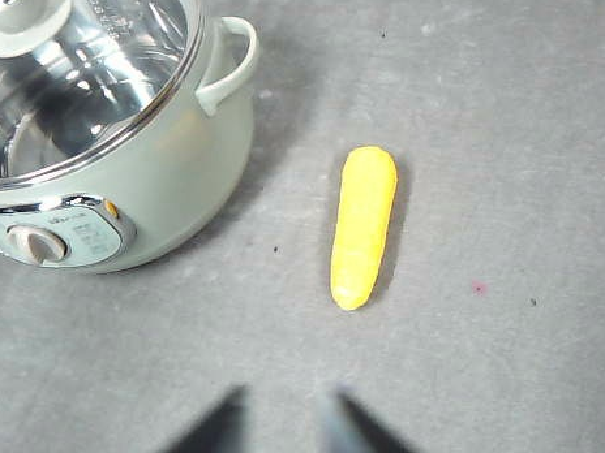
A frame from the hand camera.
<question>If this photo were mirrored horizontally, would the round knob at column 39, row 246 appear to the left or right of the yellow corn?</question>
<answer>Right</answer>
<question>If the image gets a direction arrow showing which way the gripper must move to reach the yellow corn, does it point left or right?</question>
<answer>Right</answer>
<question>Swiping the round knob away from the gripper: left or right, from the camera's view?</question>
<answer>Left</answer>
